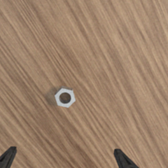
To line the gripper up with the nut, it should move 0.3 cm left and 0.4 cm up.
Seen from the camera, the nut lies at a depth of 19.6 cm.
